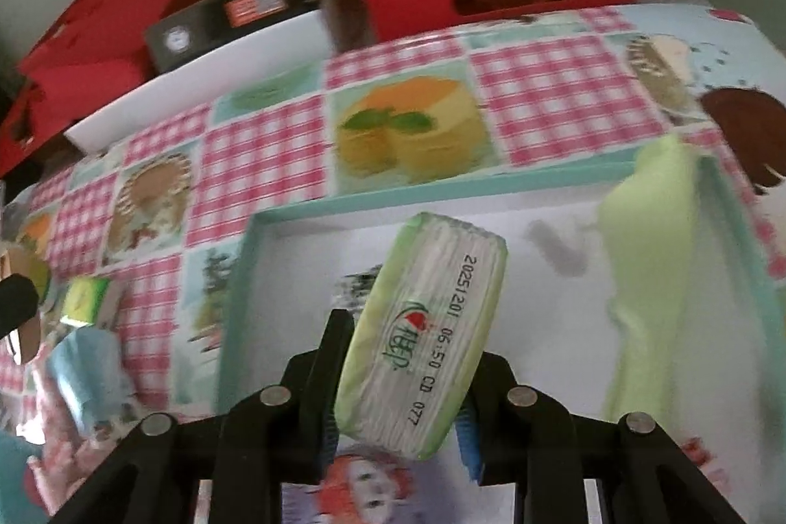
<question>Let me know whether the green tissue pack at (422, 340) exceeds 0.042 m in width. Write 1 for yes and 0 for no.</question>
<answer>0</answer>
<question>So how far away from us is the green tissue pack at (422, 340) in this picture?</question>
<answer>Somewhere near 7.6 cm.</answer>
